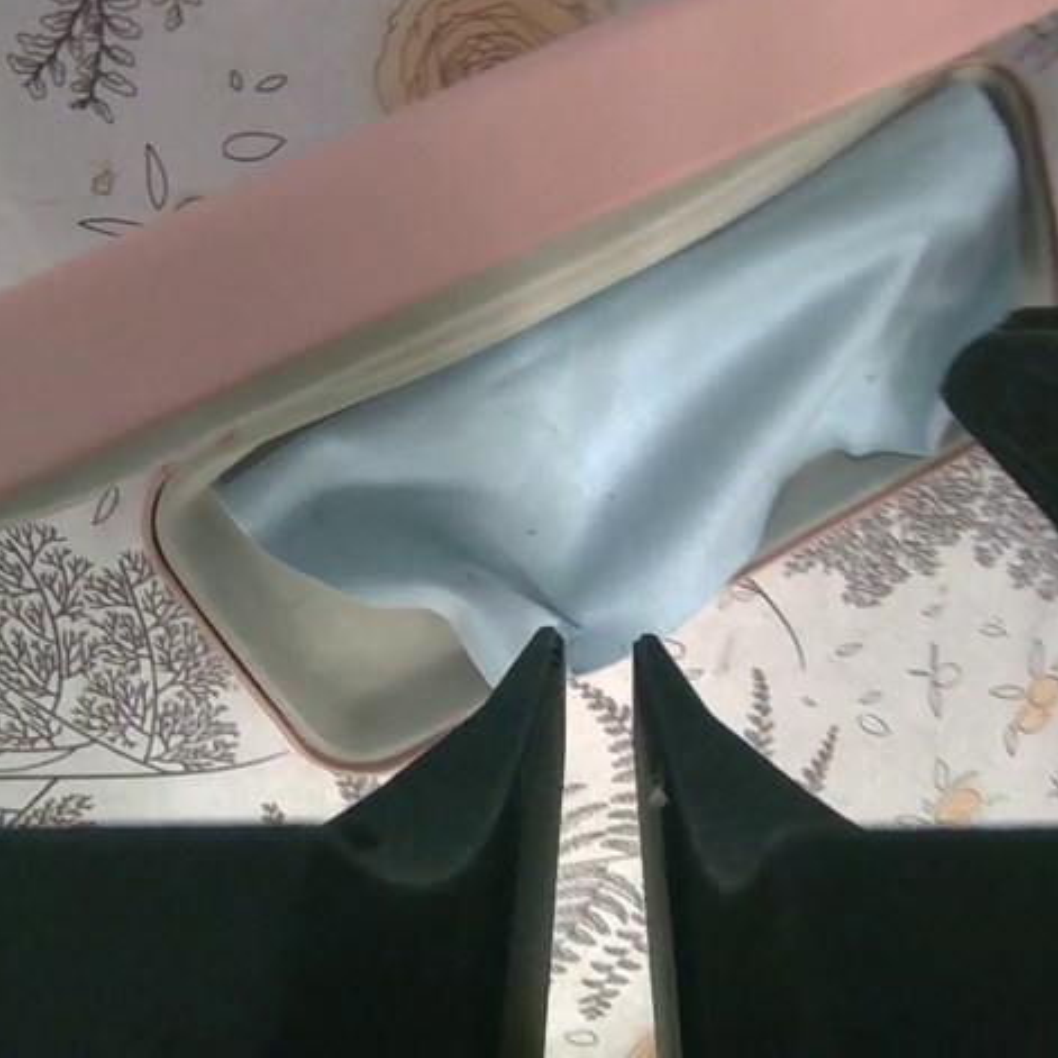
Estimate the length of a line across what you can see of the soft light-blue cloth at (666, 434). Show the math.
True span ~ 12.6 cm
Opposite edges: (357, 598), (1018, 249)
Apparent span = sqrt((1018 - 357)**2 + (598 - 249)**2) = 747 px
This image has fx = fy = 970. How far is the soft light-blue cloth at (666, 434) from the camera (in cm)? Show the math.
Depth = focal length * true span / apparent span = 970 * 12.6 / 747 = 16.4 cm
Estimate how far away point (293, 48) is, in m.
0.141
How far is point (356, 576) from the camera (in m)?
0.158
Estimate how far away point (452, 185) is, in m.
0.076
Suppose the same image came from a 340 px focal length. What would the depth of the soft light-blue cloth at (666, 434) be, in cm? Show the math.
Depth = focal length * true span / apparent span = 340 * 12.6 / 747 = 5.7 cm
